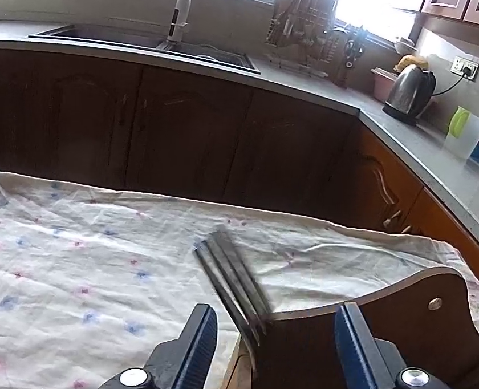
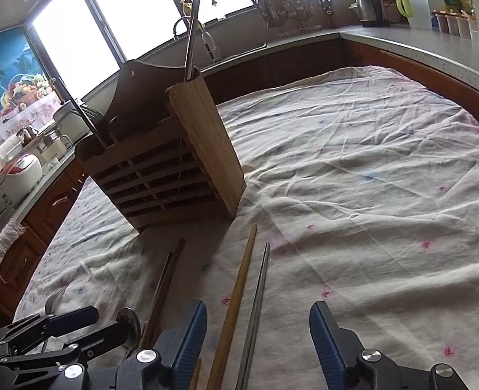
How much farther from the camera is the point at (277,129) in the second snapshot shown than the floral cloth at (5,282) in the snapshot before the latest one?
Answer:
119 mm
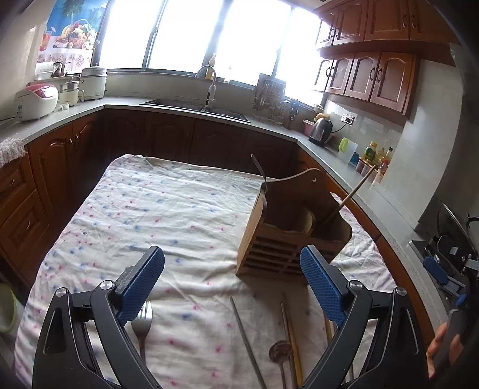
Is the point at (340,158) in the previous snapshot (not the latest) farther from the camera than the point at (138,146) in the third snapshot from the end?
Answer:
no
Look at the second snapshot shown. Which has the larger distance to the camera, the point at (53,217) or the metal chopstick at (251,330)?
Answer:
the point at (53,217)
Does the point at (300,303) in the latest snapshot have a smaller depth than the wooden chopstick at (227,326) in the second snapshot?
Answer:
no
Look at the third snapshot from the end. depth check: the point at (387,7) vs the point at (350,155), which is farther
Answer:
the point at (387,7)
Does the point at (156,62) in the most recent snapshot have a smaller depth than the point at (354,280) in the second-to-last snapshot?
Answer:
no
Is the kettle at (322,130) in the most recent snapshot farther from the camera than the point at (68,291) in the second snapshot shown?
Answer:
yes
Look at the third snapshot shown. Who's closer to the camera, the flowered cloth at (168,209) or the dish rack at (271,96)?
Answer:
the flowered cloth
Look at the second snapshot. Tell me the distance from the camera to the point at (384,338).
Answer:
roughly 114 mm
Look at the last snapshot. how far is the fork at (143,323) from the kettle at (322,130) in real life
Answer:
roughly 1496 mm
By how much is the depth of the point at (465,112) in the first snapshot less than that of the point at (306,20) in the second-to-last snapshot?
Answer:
273 mm
